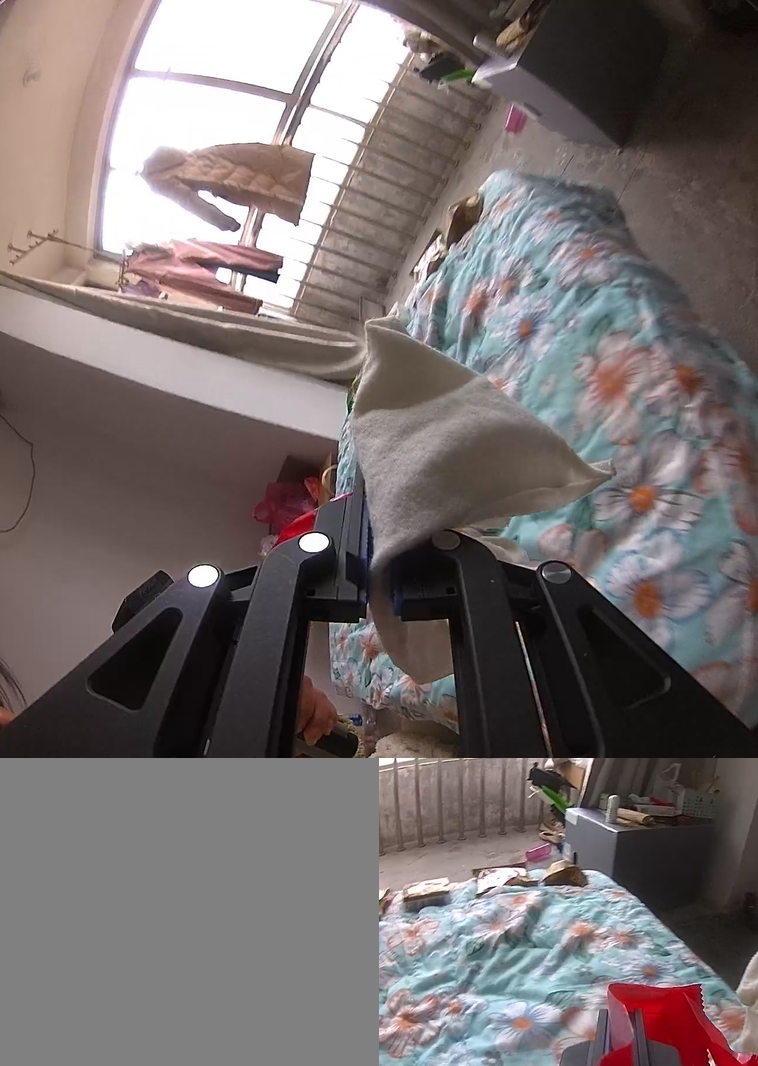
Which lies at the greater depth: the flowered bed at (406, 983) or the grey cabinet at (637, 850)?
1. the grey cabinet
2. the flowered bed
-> 1.
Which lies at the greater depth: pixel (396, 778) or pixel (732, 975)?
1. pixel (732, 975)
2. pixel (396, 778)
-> 2.
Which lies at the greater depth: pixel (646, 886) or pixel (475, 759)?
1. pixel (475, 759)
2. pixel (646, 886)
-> 1.
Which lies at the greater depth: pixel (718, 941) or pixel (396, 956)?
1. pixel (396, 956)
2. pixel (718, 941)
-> 2.
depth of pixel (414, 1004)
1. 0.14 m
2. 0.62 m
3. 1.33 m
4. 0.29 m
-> 4.
